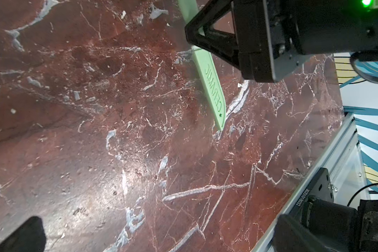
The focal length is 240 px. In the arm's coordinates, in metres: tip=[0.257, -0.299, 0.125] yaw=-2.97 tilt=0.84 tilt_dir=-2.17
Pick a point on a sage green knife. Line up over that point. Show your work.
Sage green knife: at (209, 81)
Spot straight below the gripper: (71, 174)
Gap right in the image ≈ 0.139 m
Gap up in the image ≈ 0.076 m
Image right, in the arm's axes = (cos(yaw), sin(yaw)) = (cos(-2.97), sin(-2.97)) = (-0.985, -0.171)
Image up, in the arm's axes = (-sin(yaw), cos(yaw)) = (0.171, -0.985)
Move = gap right × image right + gap up × image up = 0.139 × (-0.985, -0.171) + 0.076 × (0.171, -0.985) = (-0.124, -0.099) m
New position = tip + move = (0.257, -0.299) + (-0.124, -0.099) = (0.133, -0.398) m
Length of the move = √((-0.124)² + (-0.099)²) = 0.159 m
Lined up already (within 0.02 m)? 0.159 ≥ 0.02, so no
